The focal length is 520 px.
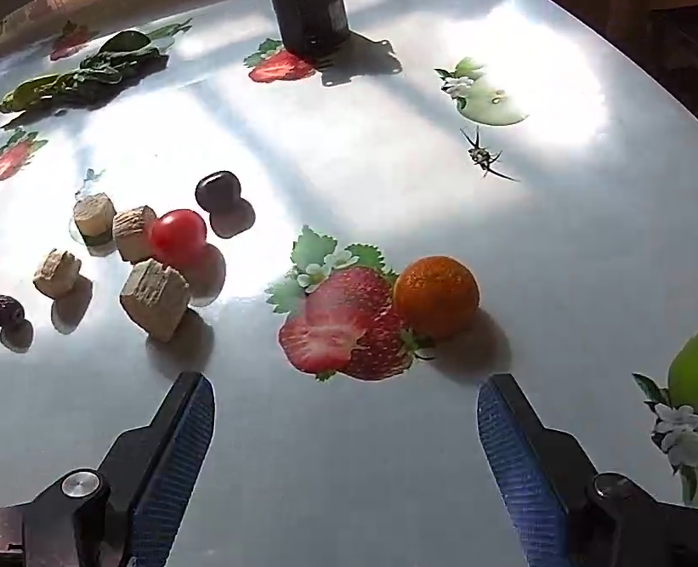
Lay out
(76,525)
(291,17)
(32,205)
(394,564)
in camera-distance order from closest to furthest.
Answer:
(76,525) < (394,564) < (32,205) < (291,17)

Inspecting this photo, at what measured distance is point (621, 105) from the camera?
0.238m

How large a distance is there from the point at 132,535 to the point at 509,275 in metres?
0.190

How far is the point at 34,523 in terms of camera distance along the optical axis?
0.064 metres

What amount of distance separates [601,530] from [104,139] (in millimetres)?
402

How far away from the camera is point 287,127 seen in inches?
12.72

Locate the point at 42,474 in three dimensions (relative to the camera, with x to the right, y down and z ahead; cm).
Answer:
(-13.7, 8.9, 19.6)

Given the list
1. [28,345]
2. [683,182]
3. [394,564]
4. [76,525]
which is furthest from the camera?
[28,345]

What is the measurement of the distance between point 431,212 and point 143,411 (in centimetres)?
16.5

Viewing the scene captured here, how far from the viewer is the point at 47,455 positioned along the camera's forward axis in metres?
0.203

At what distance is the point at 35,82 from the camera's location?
422 millimetres

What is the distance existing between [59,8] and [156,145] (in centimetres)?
42.1

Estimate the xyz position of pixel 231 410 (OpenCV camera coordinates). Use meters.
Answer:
(-0.048, 0.052, 0.205)

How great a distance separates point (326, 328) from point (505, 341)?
0.075m

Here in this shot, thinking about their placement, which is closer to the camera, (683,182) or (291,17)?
(683,182)

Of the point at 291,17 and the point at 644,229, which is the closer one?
the point at 644,229

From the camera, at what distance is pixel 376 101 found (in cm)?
32.4

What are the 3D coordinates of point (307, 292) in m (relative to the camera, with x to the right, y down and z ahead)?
(-0.019, 0.004, 0.237)

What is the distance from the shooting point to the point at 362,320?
0.222 metres

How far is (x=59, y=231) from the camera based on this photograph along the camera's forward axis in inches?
11.86

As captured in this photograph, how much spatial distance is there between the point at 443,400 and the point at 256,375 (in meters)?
0.078

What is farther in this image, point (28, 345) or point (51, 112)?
point (51, 112)

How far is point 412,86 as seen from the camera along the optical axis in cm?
32.9
